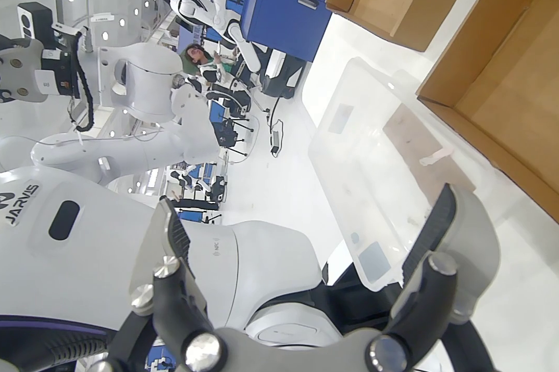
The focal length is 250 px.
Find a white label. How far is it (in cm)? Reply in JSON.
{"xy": [45, 79], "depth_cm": 28.3}
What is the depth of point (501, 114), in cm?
27.6
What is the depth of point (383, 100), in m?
0.453
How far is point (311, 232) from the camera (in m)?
1.932
